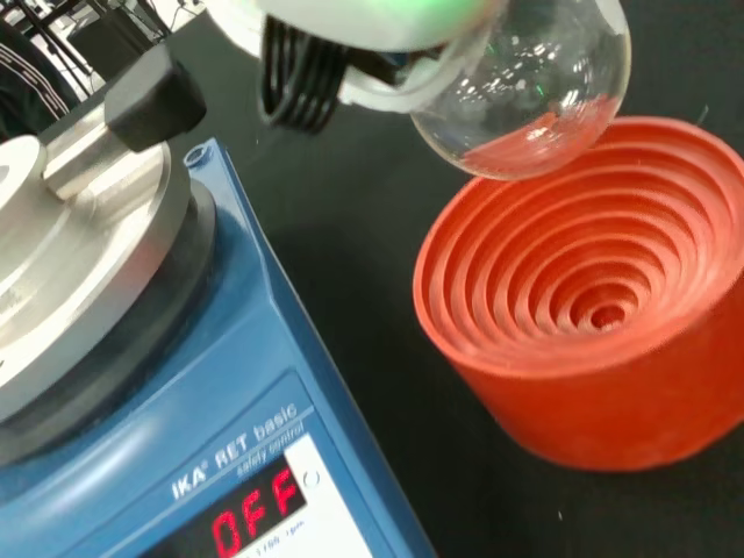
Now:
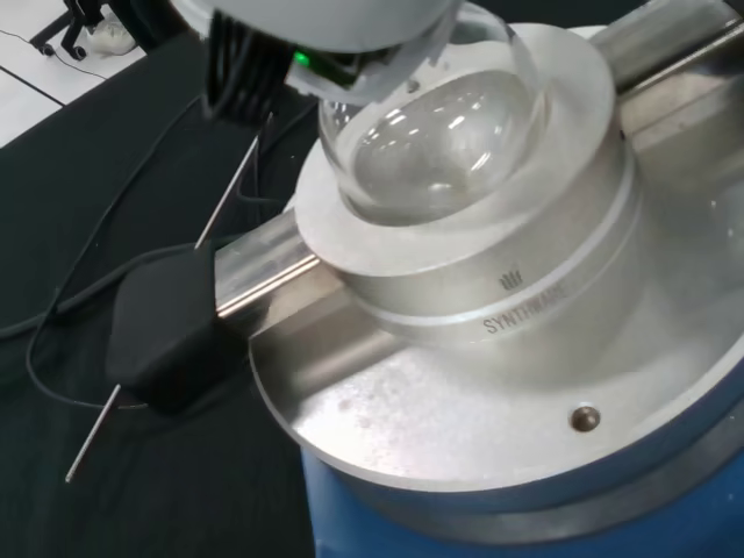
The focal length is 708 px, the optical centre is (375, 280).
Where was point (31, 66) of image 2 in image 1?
out of view
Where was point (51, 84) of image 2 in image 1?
out of view
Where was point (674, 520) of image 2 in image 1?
[88, 436]
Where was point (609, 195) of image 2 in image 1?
[34, 237]
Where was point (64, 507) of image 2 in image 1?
out of view
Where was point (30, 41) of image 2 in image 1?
out of view
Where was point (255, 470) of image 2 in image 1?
out of view
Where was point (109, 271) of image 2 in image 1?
out of view
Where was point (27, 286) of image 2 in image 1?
out of view
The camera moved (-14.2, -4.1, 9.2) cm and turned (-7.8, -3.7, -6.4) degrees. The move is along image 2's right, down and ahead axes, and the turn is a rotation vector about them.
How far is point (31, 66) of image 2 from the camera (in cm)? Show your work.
Match in image 1: out of view, so can't triangulate
Estimated depth ≈ 344.9 cm
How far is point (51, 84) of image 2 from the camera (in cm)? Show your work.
Match in image 1: out of view, so can't triangulate
Estimated depth ≈ 317.6 cm
